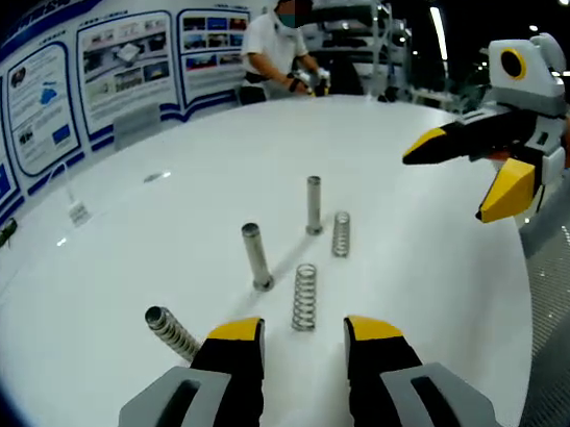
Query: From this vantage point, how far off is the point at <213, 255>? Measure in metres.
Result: 0.202 meters.
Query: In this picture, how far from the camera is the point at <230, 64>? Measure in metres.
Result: 2.047 meters.
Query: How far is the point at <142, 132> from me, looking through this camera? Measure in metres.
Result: 1.304 meters.
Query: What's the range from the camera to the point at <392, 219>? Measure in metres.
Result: 0.223 meters.
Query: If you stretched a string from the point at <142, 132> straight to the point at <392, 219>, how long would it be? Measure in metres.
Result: 1.708 meters.
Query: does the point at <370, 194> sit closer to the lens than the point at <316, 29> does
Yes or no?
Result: Yes.
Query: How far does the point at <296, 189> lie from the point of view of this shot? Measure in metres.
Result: 0.294 meters.
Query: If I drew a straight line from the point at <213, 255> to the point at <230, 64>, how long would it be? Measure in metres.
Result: 2.598 meters.
